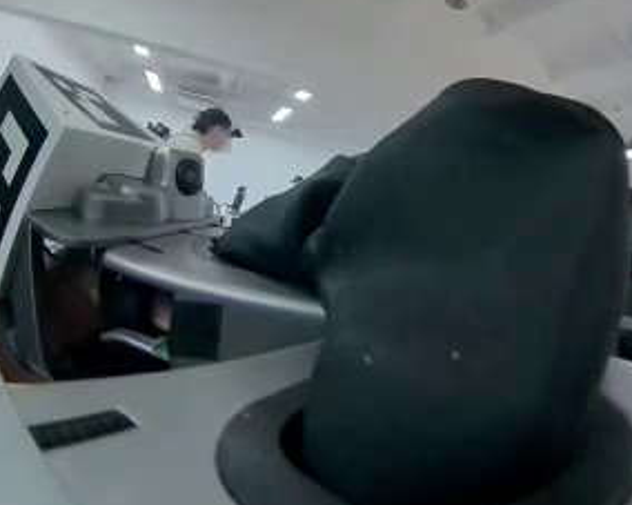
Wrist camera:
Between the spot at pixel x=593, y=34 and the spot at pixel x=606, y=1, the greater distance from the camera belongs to the spot at pixel x=593, y=34.
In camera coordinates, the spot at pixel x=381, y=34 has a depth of 3.23 meters.
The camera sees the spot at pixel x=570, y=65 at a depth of 3.03 meters.
